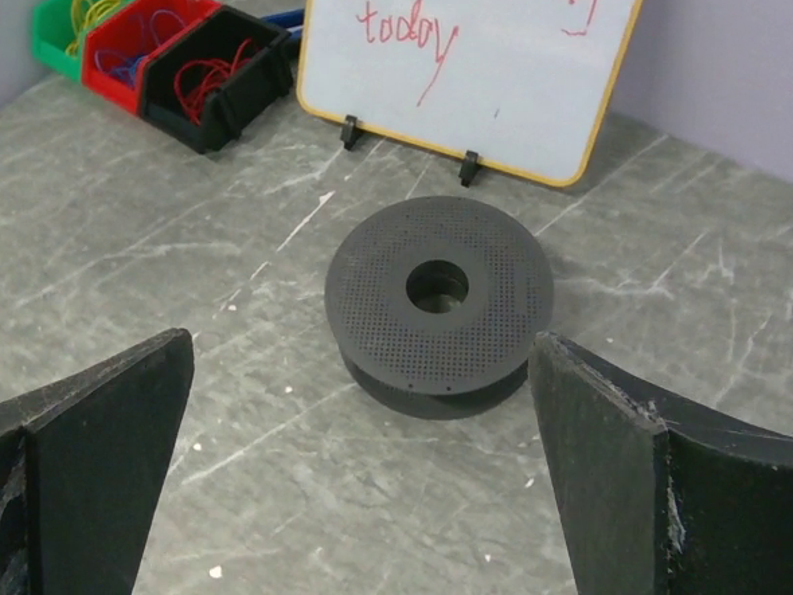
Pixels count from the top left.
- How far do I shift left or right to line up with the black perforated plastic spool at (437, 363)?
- Best guess: 4.9 cm right.
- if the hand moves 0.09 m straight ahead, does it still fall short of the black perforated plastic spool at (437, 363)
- yes
